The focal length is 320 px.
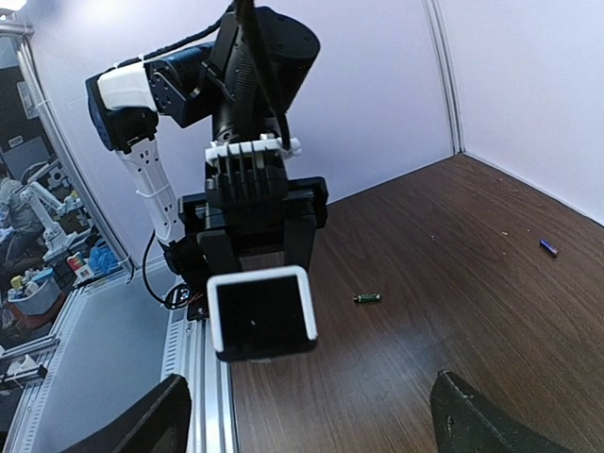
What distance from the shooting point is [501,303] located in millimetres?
398

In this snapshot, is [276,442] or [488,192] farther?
[488,192]

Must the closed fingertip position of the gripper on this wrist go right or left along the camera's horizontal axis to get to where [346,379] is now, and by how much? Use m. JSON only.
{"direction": "right", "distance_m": 0.051}

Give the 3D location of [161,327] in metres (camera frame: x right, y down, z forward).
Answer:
(-0.295, 0.209, 0.584)

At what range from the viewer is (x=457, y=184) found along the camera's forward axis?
2.291 feet

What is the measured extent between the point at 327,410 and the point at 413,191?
542mm

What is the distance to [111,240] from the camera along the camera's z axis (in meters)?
0.76

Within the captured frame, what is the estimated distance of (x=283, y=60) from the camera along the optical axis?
0.17 meters

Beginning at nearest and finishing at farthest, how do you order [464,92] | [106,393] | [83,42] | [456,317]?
1. [456,317]
2. [106,393]
3. [83,42]
4. [464,92]

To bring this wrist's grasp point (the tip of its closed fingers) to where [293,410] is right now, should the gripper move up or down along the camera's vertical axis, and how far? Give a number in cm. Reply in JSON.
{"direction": "down", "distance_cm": 18.7}

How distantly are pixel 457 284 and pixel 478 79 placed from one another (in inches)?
21.21

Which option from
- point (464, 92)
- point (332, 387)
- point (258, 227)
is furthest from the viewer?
point (464, 92)

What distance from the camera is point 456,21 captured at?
63.5 cm

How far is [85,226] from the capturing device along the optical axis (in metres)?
1.20

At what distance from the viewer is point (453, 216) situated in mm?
606

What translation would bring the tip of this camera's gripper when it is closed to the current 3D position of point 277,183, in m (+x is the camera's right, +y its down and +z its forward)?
(-0.014, -0.072, 0.045)

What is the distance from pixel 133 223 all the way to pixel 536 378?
2.965ft

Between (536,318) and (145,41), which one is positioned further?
(145,41)

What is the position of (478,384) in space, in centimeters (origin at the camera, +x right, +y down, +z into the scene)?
(20.7, 19.2, 31.3)

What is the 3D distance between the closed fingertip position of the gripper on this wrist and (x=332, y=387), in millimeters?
332

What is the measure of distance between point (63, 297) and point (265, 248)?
1.96 meters

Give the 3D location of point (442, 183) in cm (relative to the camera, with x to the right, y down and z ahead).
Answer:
(32.5, -9.8, 72.0)

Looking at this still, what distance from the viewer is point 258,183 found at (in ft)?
0.44

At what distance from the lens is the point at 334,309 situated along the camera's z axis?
504 millimetres

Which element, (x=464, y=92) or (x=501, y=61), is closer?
(x=501, y=61)

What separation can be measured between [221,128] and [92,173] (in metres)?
0.66

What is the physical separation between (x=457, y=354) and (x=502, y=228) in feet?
0.94
